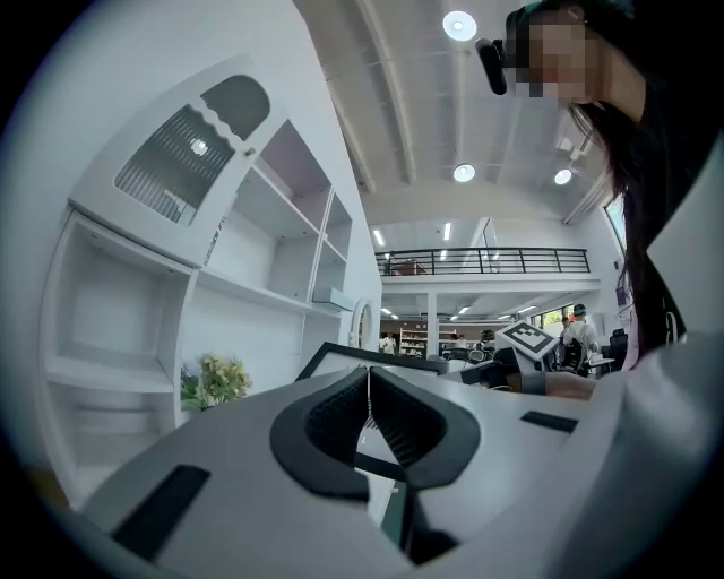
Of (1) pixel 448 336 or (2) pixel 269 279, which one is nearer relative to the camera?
(2) pixel 269 279

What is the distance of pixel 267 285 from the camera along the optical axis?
2.386 ft

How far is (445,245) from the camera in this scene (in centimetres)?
604.9

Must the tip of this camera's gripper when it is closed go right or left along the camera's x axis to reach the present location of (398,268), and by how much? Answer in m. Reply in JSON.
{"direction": "right", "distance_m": 0.983}

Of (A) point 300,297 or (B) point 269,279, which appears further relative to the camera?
(B) point 269,279

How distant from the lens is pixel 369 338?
2.022 meters

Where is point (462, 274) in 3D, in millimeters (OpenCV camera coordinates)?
(2474, -314, 3999)

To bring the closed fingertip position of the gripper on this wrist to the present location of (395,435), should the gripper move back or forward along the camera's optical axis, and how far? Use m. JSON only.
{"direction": "back", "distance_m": 0.031}

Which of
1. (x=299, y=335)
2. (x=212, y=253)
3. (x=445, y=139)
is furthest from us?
(x=445, y=139)

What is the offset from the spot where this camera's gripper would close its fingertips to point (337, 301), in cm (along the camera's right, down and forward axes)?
(-12.1, 0.9, 59.4)

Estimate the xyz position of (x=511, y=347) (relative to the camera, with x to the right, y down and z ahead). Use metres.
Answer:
(0.166, 0.069, 0.151)

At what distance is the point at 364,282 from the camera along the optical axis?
207.5cm

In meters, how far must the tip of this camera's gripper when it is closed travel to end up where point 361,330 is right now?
1.936

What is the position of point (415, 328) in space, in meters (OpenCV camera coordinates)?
(1.889, 1.562, 6.095)

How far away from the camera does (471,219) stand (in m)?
5.067

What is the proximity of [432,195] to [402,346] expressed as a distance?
5296 millimetres

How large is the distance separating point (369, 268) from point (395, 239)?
438.8 cm

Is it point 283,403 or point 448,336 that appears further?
point 448,336

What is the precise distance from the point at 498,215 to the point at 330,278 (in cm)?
581.2

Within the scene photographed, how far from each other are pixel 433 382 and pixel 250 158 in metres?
0.605

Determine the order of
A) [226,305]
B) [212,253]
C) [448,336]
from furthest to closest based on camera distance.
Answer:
[448,336]
[226,305]
[212,253]

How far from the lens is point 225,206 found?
316 mm

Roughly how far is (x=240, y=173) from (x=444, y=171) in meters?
5.634

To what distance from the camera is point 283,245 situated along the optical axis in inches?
30.71

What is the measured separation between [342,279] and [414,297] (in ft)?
14.314

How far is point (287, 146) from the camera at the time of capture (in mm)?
589

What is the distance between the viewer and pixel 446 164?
3.980 metres
